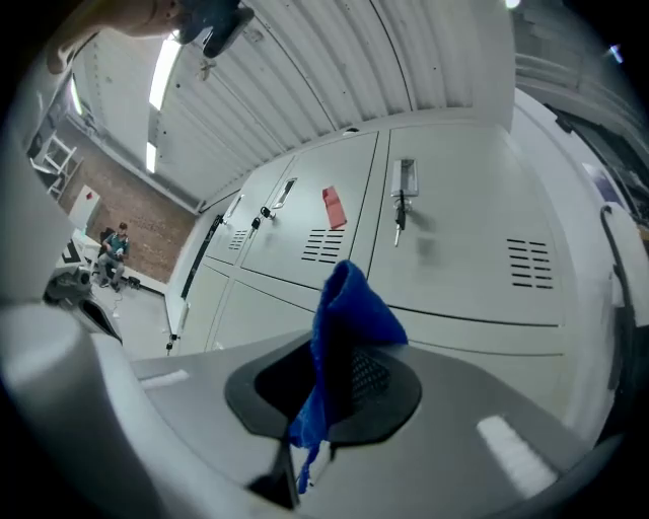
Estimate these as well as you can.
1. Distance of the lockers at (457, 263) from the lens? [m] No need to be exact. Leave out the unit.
0.15
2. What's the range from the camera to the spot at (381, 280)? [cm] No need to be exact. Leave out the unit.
18
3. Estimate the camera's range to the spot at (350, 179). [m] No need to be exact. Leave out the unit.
0.29
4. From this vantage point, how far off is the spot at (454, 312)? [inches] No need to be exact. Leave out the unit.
5
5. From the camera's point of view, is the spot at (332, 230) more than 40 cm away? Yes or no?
No
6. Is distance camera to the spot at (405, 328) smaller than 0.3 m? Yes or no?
Yes
